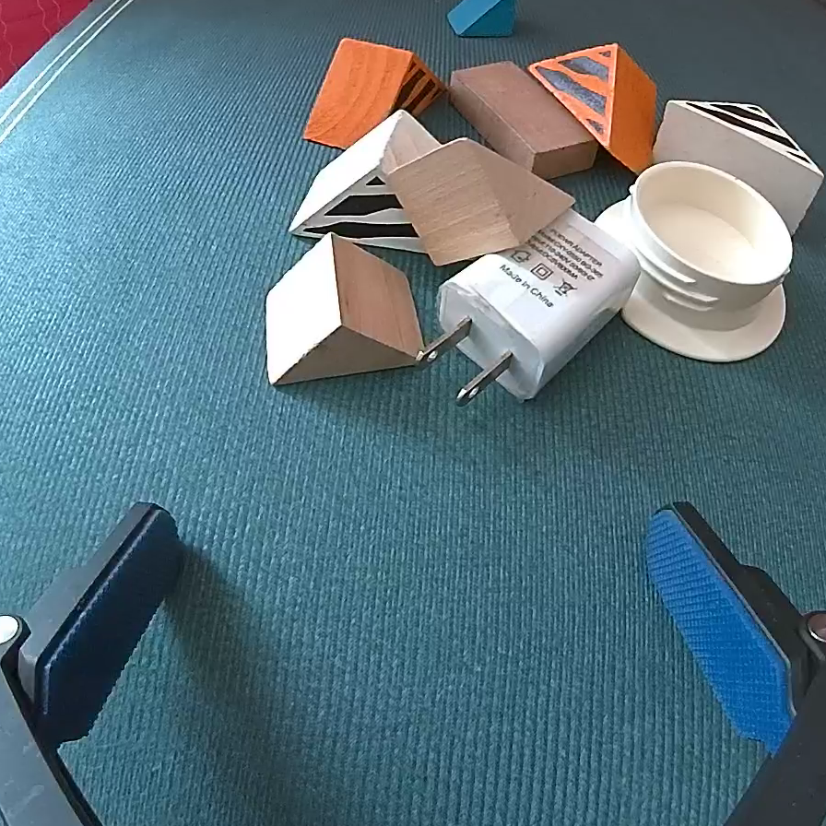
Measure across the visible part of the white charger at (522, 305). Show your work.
True size ≈ 3.0 cm
Endpoints: (477, 260), (573, 356)
Size in pixels = √((573 − 477)² + (356 − 260)²) = 136 px
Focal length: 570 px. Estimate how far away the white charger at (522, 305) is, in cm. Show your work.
Distance from the camera = focal length × true size ÷ size in pixels = 570 × 3.0 ÷ 136 = 12.6 cm
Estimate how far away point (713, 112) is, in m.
0.159
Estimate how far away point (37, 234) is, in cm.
17.1
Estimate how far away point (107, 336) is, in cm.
14.3
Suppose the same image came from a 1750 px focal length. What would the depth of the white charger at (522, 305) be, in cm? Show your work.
Distance from the camera = focal length × true size ÷ size in pixels = 1750 × 3.0 ÷ 136 = 38.6 cm
